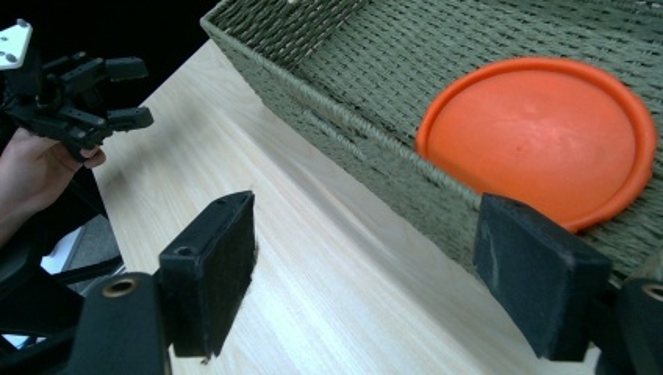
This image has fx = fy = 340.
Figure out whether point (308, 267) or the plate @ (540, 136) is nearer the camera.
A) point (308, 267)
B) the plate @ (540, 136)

B

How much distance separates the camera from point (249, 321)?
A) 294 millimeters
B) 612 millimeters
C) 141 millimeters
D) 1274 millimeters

A

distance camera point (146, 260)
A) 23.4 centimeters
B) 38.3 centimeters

B

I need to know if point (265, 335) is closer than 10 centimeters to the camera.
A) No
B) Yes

A

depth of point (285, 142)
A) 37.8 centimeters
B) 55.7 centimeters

A

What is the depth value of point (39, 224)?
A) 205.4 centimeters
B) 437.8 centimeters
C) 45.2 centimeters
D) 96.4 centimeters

C

